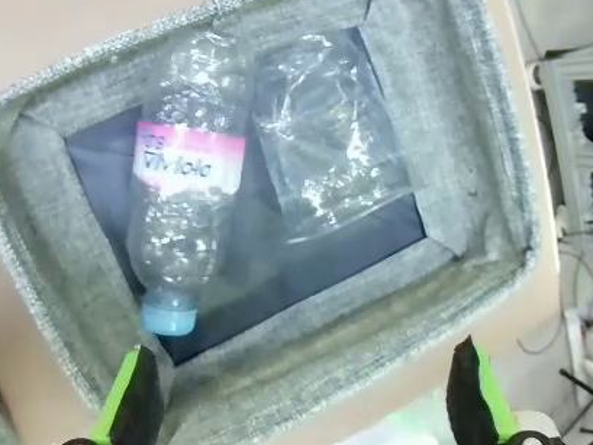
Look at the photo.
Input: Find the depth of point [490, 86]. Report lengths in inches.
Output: 11.7 in
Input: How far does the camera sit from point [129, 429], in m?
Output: 0.108 m
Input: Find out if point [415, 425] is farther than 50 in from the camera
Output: No
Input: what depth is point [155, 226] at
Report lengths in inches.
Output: 10.6 in
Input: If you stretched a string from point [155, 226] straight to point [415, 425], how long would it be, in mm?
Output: 438 mm
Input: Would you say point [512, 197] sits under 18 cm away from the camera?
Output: No
